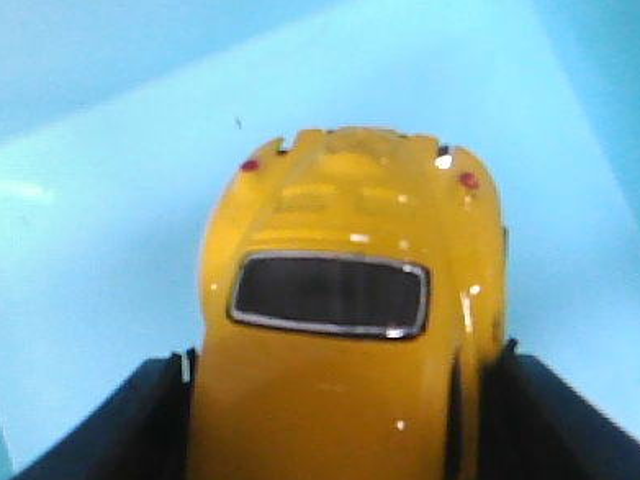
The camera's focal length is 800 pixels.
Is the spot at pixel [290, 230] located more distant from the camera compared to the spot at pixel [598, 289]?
no
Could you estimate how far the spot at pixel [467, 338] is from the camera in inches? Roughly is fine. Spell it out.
four inches
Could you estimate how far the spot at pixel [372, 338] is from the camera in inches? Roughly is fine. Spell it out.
four inches
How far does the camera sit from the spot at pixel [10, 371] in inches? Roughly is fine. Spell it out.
eleven inches
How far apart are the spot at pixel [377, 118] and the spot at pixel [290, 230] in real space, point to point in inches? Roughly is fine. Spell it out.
six inches
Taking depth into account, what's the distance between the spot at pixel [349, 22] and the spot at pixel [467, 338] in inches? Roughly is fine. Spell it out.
seven inches
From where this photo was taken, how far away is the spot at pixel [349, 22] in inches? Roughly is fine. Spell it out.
eleven inches
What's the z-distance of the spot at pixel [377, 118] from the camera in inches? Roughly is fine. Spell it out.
eleven inches
